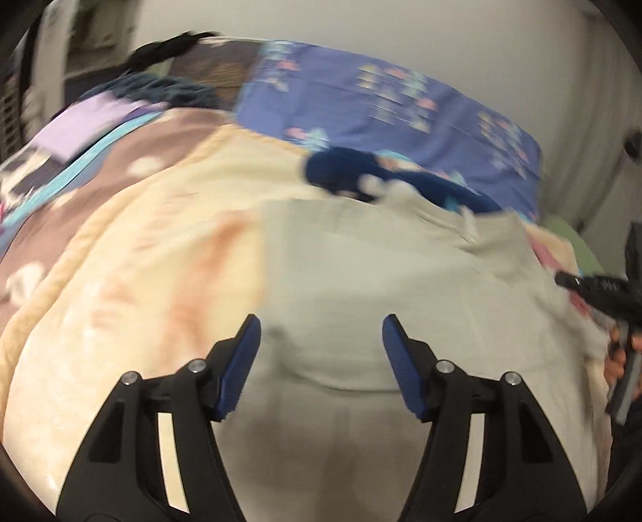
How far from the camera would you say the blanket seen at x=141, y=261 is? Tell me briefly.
Close to 184 millimetres.

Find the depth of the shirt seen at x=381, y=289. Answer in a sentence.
The camera is 203 millimetres from the shirt seen at x=381, y=289.

